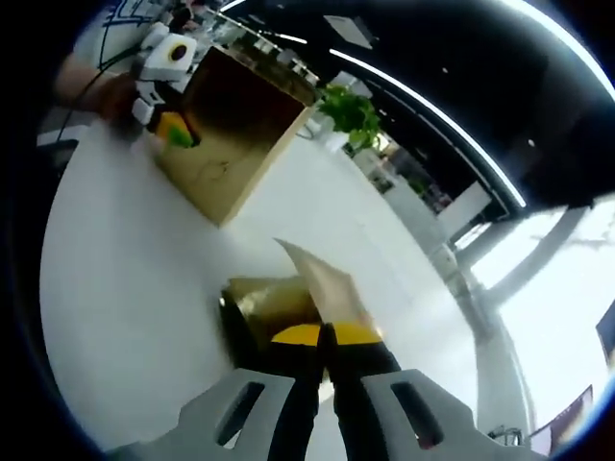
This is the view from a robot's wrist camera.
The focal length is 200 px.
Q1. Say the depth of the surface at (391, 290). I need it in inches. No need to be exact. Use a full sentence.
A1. Along the camera's viewing axis, the surface at (391, 290) is 16 inches out.

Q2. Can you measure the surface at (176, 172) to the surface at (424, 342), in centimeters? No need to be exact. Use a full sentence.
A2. Measured point to point, the surface at (176, 172) and the surface at (424, 342) are 52 centimeters apart.

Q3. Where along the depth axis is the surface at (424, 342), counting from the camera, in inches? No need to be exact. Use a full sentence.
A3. The camera is separated from the surface at (424, 342) by 14 inches.

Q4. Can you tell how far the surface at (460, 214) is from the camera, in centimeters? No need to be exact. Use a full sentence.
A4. The surface at (460, 214) appears at a camera distance of 457 centimeters.

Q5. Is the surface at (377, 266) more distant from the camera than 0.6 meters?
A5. no

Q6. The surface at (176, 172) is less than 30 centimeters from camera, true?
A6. yes

